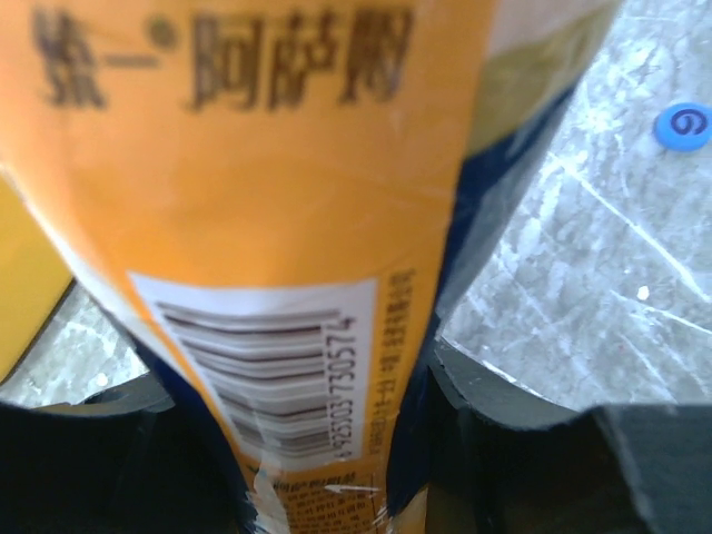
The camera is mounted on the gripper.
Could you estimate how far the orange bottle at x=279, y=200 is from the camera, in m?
Looks like 0.044 m.

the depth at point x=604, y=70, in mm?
I'd estimate 305 mm.

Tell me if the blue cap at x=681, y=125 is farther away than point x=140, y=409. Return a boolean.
True

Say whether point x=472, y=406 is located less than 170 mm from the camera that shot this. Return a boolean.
True

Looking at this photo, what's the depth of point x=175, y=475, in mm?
71 mm, roughly.

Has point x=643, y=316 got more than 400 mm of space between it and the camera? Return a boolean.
False

